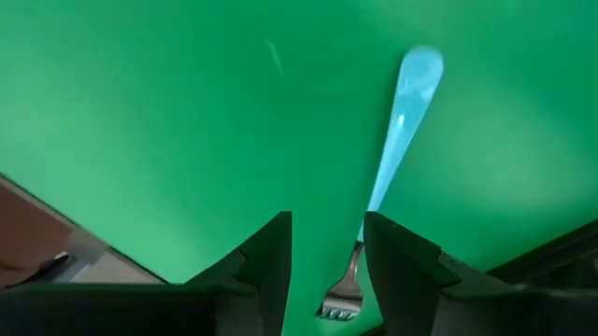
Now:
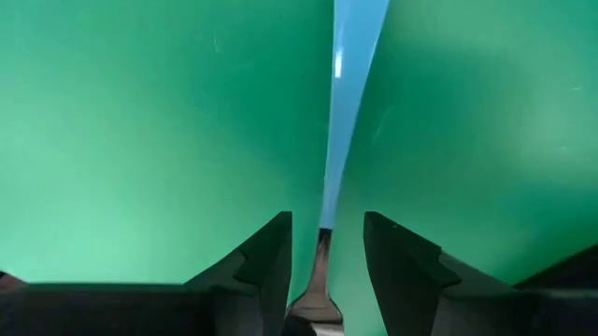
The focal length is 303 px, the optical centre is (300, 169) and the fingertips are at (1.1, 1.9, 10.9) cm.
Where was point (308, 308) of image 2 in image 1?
[342, 288]
